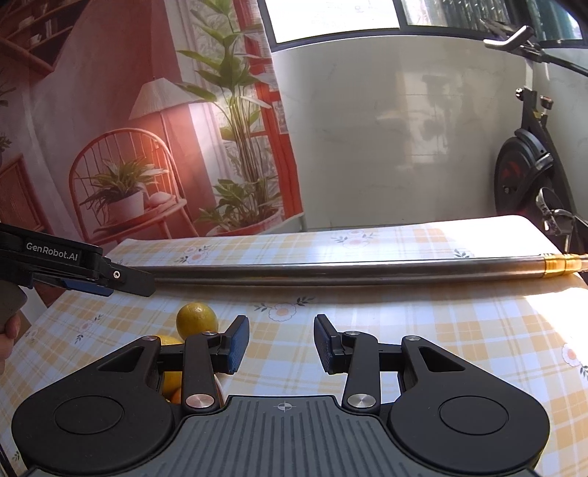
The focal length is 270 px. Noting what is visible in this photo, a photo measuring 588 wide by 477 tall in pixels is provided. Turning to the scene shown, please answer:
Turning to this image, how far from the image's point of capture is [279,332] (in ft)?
0.91

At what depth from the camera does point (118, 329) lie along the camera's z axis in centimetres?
33.1

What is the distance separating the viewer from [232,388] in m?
0.23

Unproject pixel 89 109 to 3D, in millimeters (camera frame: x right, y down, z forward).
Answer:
(-662, -507, 665)

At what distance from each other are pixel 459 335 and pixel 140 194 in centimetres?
100.0

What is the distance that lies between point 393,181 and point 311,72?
0.67m

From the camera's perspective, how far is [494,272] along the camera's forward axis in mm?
245

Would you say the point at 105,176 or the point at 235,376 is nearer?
the point at 235,376

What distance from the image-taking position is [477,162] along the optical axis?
106.1 cm

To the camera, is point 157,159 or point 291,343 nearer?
point 291,343

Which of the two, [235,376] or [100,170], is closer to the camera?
[235,376]

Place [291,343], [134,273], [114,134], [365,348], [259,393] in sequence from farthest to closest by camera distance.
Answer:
[114,134] → [291,343] → [259,393] → [134,273] → [365,348]

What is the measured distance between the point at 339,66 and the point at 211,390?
135.5 cm

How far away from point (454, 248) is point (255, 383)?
1.012 feet

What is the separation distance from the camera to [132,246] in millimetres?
601

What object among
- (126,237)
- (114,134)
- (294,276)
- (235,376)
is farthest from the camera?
(126,237)

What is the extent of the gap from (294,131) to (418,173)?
0.65m

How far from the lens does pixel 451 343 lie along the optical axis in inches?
8.19

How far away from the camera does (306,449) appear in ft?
0.14

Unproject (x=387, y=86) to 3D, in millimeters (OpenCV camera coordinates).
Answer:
(486, -786, 1018)

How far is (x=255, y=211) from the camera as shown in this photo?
1137 millimetres

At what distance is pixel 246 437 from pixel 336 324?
9.34 inches

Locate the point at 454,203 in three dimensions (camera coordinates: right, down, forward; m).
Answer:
(0.908, -0.279, 1.218)
